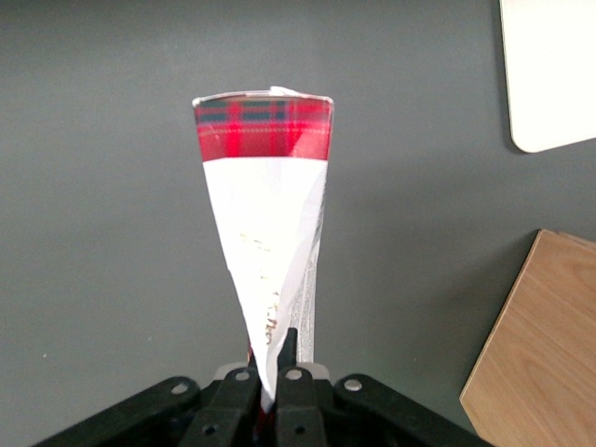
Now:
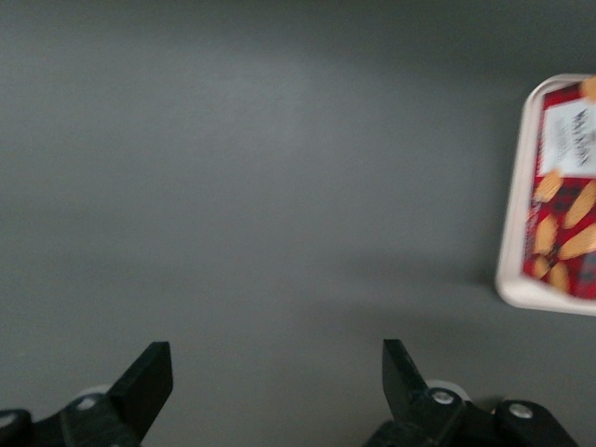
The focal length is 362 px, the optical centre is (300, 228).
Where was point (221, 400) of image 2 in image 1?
[324, 311]
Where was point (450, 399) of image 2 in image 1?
on the gripper
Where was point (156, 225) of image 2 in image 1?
hidden
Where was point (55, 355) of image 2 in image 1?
[179, 325]
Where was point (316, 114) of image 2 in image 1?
[331, 51]
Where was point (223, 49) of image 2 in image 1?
[237, 21]
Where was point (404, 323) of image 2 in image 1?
[449, 198]
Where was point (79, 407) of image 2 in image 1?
on the gripper
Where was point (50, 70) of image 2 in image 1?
[94, 89]
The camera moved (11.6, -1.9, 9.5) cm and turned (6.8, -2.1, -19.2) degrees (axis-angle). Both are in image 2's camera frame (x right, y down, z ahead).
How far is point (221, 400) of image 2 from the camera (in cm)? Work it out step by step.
Same point in image 1: (324, 311)
Lens distortion: small
Corrected for the turn = (324, 311) rotated by (-6.8, 2.1, 19.2) degrees = (301, 363)
Parallax in x = 301 − 221 = 80 px
Pixels from centre = 301 − 300 = 1 px
Depth = (focal length × move right − pixels from centre × move ahead) ÷ parallax = (362 × 11.6 − 1 × 9.5) ÷ 80 = (4199.2 − 9.5) ÷ 80 = 4189.7 ÷ 80 = 52.4 cm
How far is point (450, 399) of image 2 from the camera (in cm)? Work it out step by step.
Same point in image 1: it moves with the camera, so can't triangulate
Estimated depth ≈ 10.1 cm
